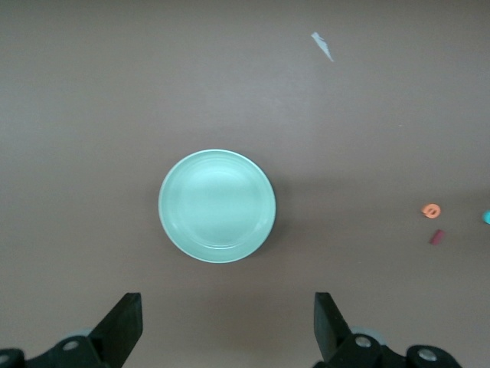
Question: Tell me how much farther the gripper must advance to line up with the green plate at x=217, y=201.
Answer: About 36 centimetres along the axis.

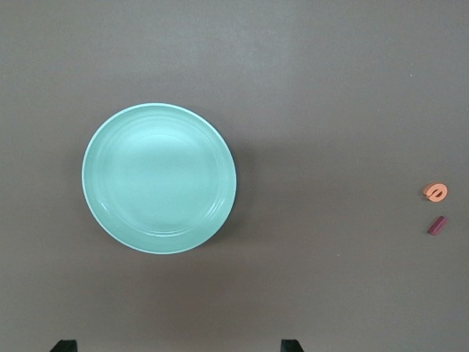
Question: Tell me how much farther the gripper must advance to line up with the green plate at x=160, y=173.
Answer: About 30 centimetres along the axis.

